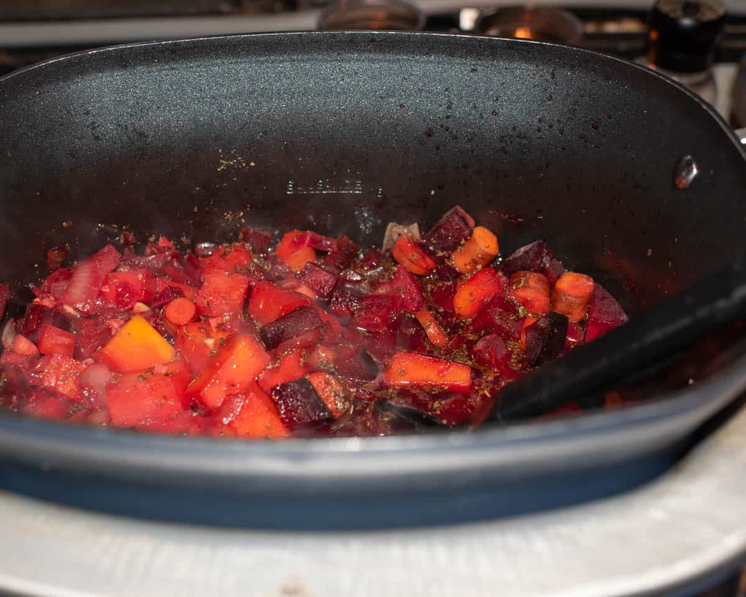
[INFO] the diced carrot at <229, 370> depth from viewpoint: 37.2 cm
